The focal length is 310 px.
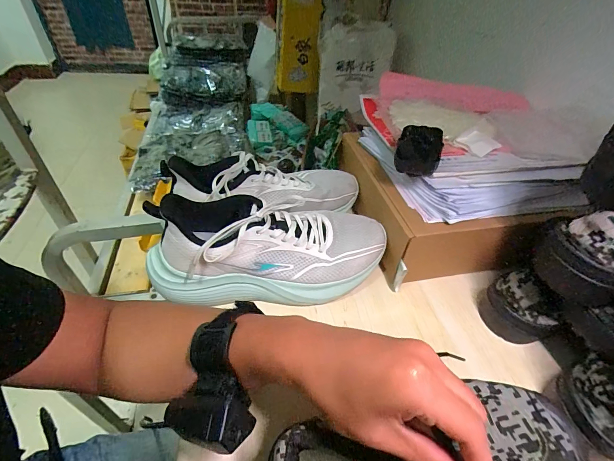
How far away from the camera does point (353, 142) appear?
50.4 cm

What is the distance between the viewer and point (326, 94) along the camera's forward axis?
1025mm

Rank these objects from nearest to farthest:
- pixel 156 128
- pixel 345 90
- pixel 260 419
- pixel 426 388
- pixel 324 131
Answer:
pixel 426 388
pixel 260 419
pixel 324 131
pixel 345 90
pixel 156 128

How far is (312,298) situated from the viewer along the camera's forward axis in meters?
0.369

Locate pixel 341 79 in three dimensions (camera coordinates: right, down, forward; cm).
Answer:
(10.8, -47.8, 99.4)

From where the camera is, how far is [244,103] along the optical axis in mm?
1512

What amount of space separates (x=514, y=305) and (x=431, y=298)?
9.2 cm

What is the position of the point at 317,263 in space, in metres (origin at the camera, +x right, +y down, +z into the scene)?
(0.012, 0.038, 0.368)

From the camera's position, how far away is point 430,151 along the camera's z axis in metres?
0.385

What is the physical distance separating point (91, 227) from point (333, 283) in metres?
0.470

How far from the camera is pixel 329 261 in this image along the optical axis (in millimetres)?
371

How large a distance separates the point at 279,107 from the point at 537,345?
4.398ft

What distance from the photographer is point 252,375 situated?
0.763 feet

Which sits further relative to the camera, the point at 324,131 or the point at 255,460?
the point at 324,131

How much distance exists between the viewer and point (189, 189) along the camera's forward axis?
0.385 meters

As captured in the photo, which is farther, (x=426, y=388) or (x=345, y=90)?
(x=345, y=90)

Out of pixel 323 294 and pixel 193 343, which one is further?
pixel 323 294

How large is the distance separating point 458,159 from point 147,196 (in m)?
0.879

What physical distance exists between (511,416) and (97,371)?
1.171ft

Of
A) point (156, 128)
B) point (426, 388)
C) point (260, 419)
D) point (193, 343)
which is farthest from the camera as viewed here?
point (156, 128)

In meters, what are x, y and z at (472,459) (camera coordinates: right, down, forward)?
(0.090, 0.125, 0.172)

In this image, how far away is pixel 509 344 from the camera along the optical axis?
1.178 feet

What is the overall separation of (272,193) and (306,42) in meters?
0.883
